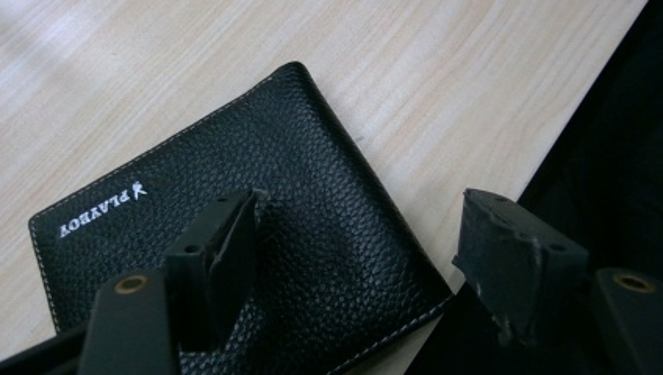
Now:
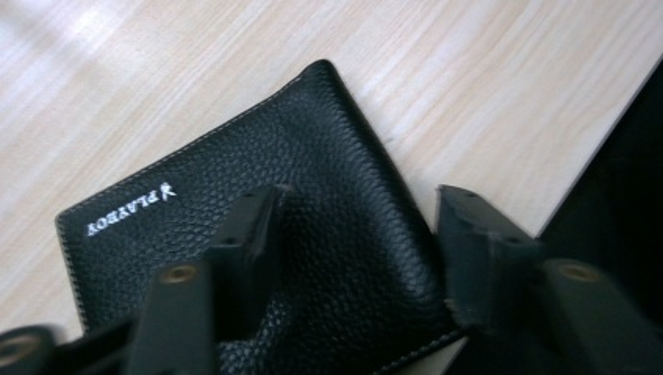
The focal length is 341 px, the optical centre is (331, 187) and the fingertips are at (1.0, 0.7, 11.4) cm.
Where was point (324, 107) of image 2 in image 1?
[296, 106]
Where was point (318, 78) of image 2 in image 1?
[289, 79]
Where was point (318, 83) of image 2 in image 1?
[289, 84]
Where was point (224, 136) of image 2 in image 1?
[196, 134]
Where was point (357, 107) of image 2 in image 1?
[329, 107]
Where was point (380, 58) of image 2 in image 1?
[351, 61]
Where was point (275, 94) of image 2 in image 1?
[247, 92]
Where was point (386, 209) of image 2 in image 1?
[358, 204]
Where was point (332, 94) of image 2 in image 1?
[303, 95]
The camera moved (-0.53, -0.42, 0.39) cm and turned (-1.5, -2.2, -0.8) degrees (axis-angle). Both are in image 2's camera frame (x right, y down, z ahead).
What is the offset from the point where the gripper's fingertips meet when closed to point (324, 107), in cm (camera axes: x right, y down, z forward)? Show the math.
Match in image 1: (296, 106)
Lens distortion: small
Corrected for the turn = (296, 106) rotated by (1.5, 2.2, 0.8) degrees = (310, 96)
Disparity in x = 310 - 324 = -14 px
Pixels from centre = 310 - 331 = -21 px
Depth = (focal length * move right - pixels from centre * move ahead) / disparity = (341 * (-0.53) - (-21) * 0.39) / (-14) = (-180.73 - (-8.19)) / (-14) = -172.54 / (-14) = 12.3 cm
Right of the camera = (x - centre x) * depth / focal length = (324 - 331) * 12.3 / 341 = -0.3 cm
Down from the camera = (y - centre y) * depth / focal length = (107 - 187) * 12.3 / 341 = -2.9 cm
Offset = (right, down, depth) - fingertips = (-0.3, -2.9, 12.3) - (1.0, 0.7, 11.4) = (-1.3, -3.6, 0.9) cm
Would the fingertips close on that exact spot? no
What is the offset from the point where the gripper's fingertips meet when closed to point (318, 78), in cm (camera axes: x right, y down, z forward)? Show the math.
Match in image 1: (289, 79)
Lens distortion: small
Corrected for the turn = (289, 79) rotated by (1.5, 2.2, 0.8) degrees = (304, 69)
Disparity in x = 304 - 318 = -14 px
Pixels from centre = 304 - 331 = -27 px
Depth = (focal length * move right - pixels from centre * move ahead) / disparity = (341 * (-0.53) - (-27) * 0.39) / (-14) = (-180.73 - (-10.53)) / (-14) = -170.2 / (-14) = 12.2 cm
Right of the camera = (x - centre x) * depth / focal length = (318 - 331) * 12.2 / 341 = -0.5 cm
Down from the camera = (y - centre y) * depth / focal length = (78 - 187) * 12.2 / 341 = -3.9 cm
Offset = (right, down, depth) - fingertips = (-0.5, -3.9, 12.2) - (1.0, 0.7, 11.4) = (-1.5, -4.6, 0.8) cm
Would the fingertips close on that exact spot? no
